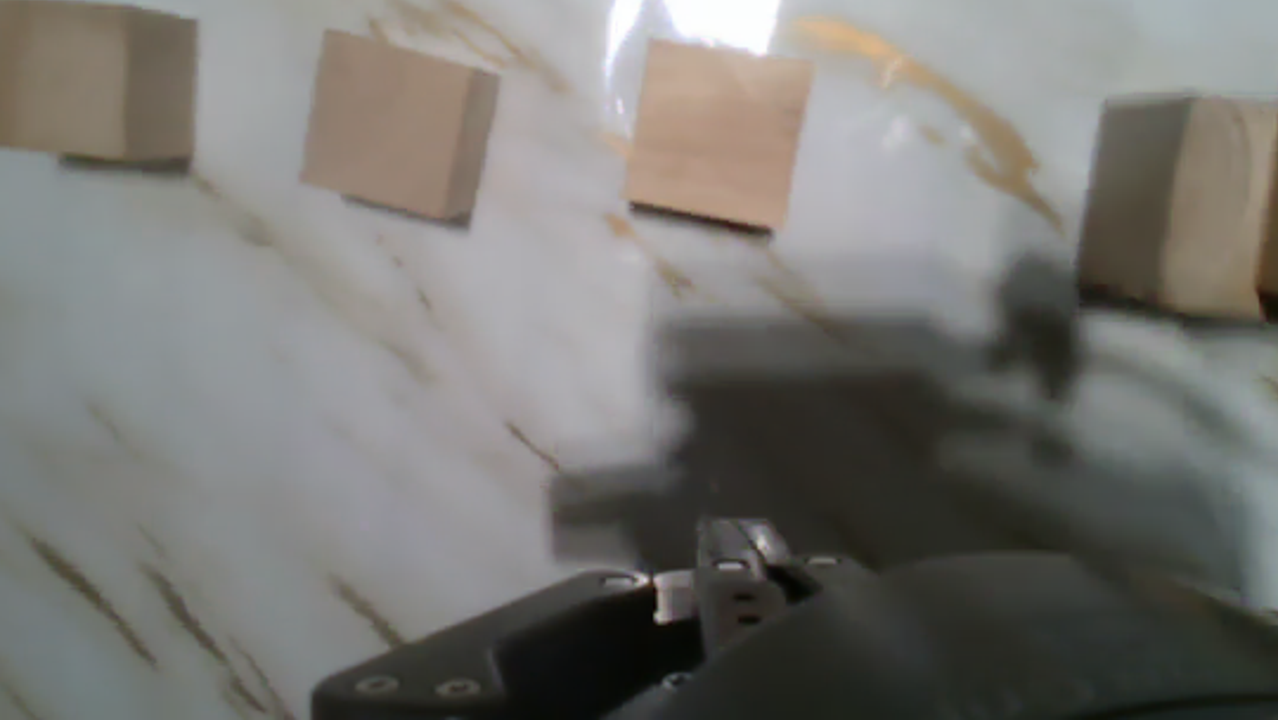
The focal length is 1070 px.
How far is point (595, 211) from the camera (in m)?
0.38
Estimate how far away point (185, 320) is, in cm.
40.4
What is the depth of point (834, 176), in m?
0.36
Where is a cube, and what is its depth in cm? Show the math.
Pixel: (91, 65)
Edges: (84, 158), (92, 6)
Span in pixels = sqrt((92 - 84)**2 + (158 - 6)**2) = 152 px
Physical span ~ 4.7 cm
Depth = focal length * physical span / span in pixels = 1070 * 4.7 / 152 = 33.1 cm
